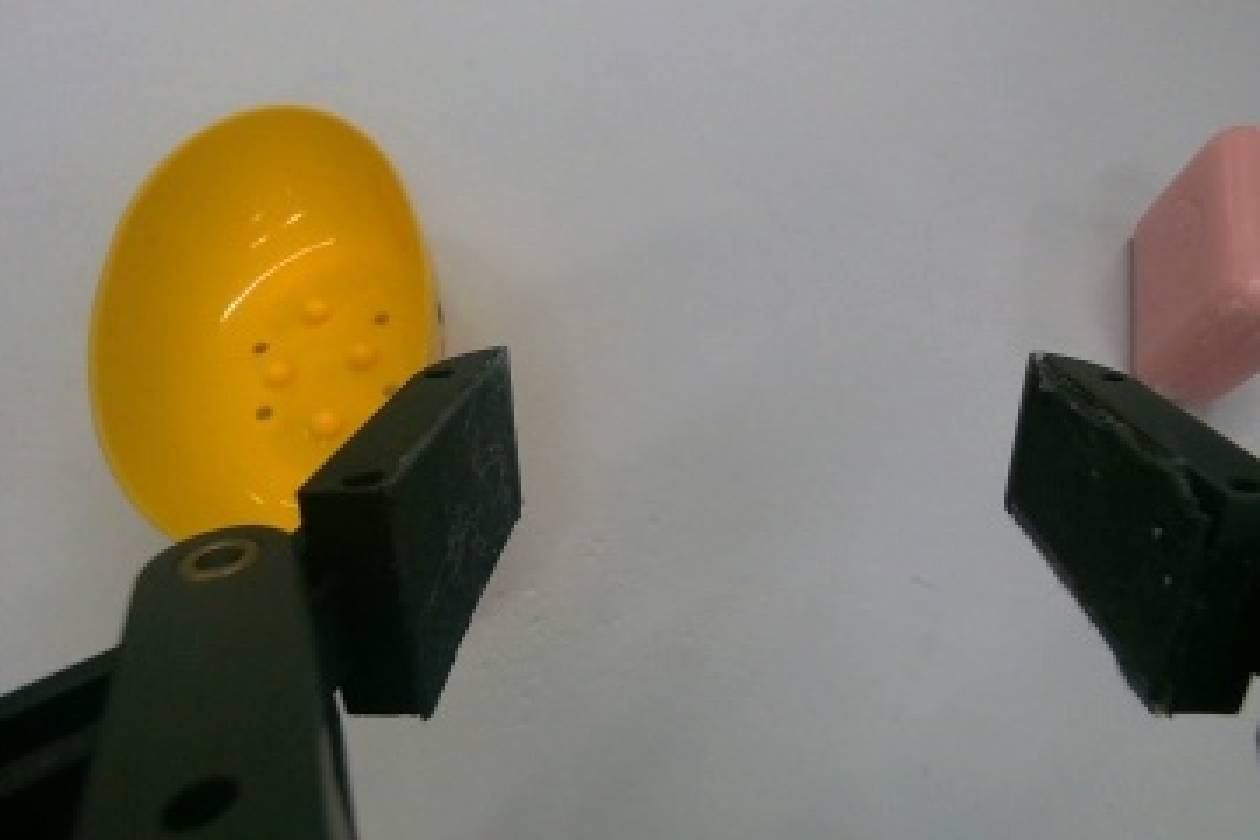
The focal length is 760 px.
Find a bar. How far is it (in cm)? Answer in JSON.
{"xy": [1230, 264], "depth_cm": 21.3}
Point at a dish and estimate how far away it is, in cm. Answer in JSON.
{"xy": [253, 316], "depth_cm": 20.3}
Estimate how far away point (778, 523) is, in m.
0.22
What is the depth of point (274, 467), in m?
0.19
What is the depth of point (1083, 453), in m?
0.09
